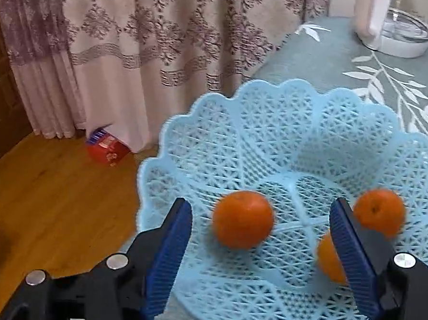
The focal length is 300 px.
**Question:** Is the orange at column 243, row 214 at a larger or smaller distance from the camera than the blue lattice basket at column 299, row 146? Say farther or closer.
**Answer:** closer

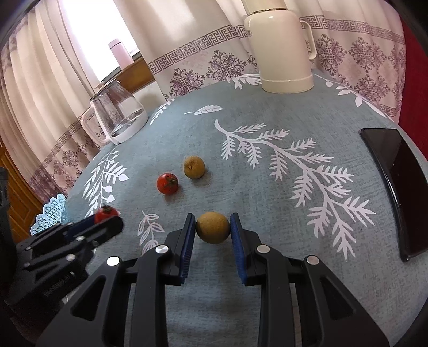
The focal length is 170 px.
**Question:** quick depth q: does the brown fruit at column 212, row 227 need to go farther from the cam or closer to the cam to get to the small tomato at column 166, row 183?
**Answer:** farther

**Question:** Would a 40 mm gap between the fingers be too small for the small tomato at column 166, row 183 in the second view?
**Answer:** No

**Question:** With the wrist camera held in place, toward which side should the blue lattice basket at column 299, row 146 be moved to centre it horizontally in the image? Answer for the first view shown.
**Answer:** left

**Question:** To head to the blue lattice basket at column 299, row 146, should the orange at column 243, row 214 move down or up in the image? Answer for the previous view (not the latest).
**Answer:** up

